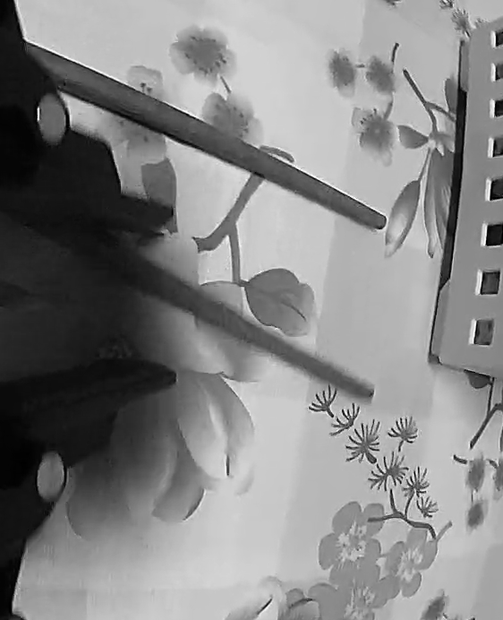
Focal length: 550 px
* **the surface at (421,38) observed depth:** 0.19 m
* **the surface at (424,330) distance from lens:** 0.19 m
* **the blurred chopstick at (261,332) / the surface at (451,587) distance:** 0.14 m
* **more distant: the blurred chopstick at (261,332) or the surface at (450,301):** the surface at (450,301)
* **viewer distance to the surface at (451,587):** 0.20 m
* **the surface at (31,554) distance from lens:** 0.12 m
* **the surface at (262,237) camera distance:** 0.15 m
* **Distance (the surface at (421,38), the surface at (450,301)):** 0.11 m
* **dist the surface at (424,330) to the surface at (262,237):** 0.07 m
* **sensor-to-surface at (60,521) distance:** 0.12 m
